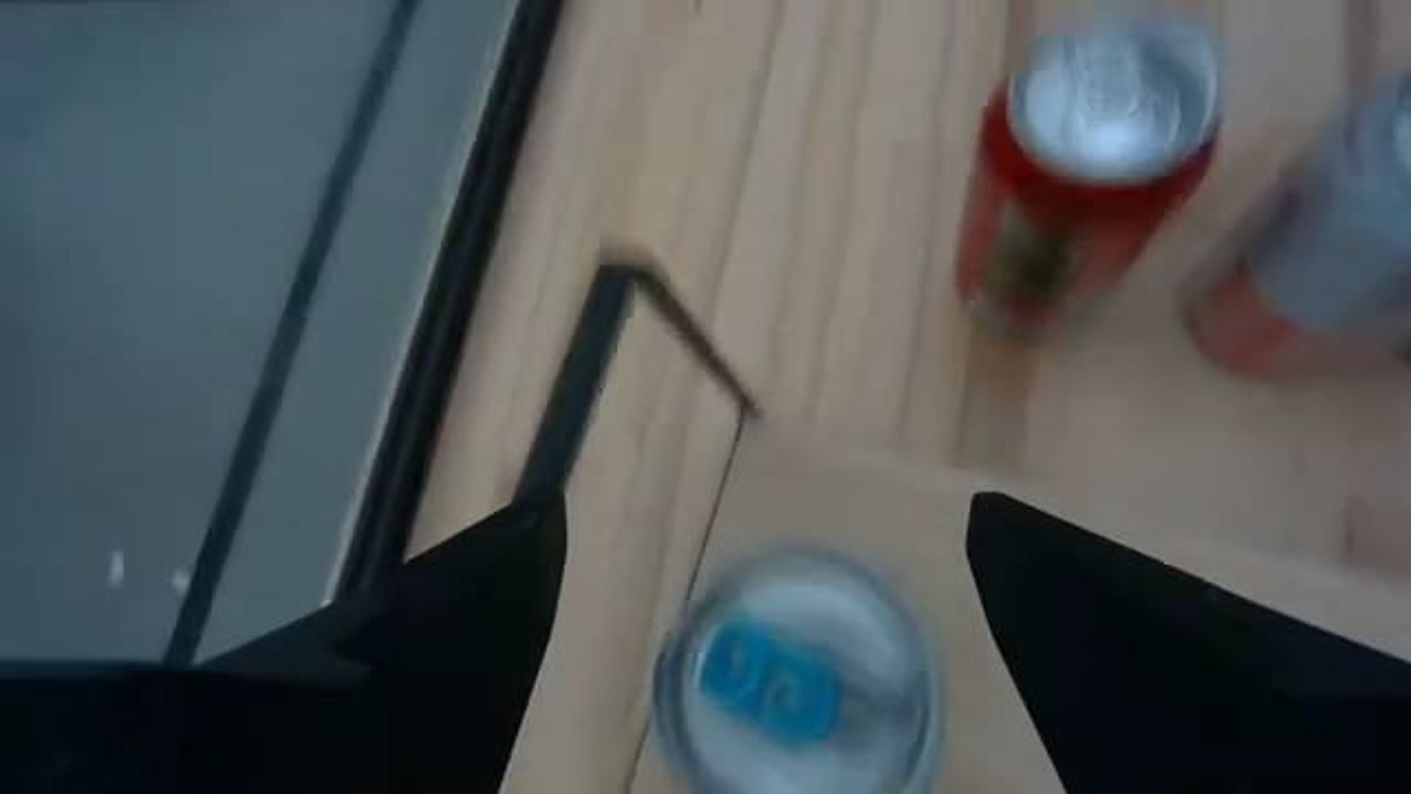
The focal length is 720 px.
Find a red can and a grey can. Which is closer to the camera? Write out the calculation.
Red can: at (1099, 124), depth ≈ 19.8 cm
Grey can: at (796, 682), depth ≈ 12.2 cm
Compare the depths: 12.2 < 19.8
Closer to the camera: grey can
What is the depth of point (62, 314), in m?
0.47
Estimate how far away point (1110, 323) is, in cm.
29.8
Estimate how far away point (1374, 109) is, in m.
0.18
